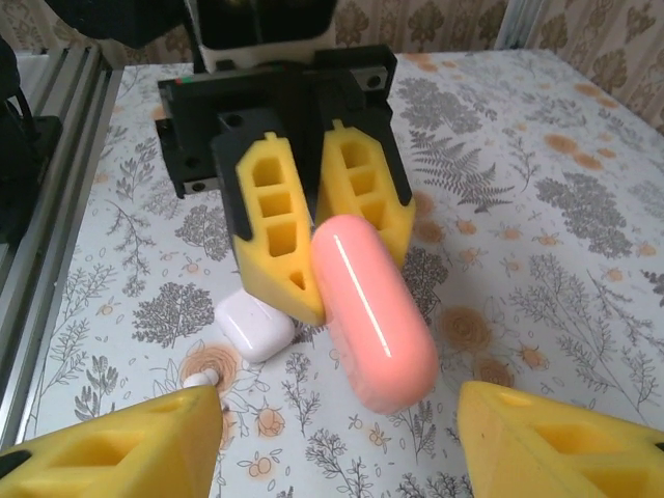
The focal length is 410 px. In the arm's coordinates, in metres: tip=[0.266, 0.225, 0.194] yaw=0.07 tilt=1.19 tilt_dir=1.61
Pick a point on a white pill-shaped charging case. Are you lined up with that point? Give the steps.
White pill-shaped charging case: pixel (259, 331)
Going straight down, the gripper lands: below the image
Offset right in the image ≈ -0.041 m
Offset up in the image ≈ 0.116 m
Image right, in the arm's axes = (cos(yaw), sin(yaw)) = (cos(0.07), sin(0.07)) = (0.998, 0.070)
Image up, in the arm's axes = (-sin(yaw), cos(yaw)) = (-0.070, 0.998)
Move = offset right · image right + offset up · image up = -0.041 · (0.998, 0.070) + 0.116 · (-0.070, 0.998) = (-0.049, 0.113) m
Target = tip + move = (0.266, 0.225) + (-0.049, 0.113) = (0.217, 0.338) m
Length of the move = √((-0.049)² + 0.113²) = 0.123 m
Lined up (within 0.02 m)? 0.123 ≥ 0.02, so no
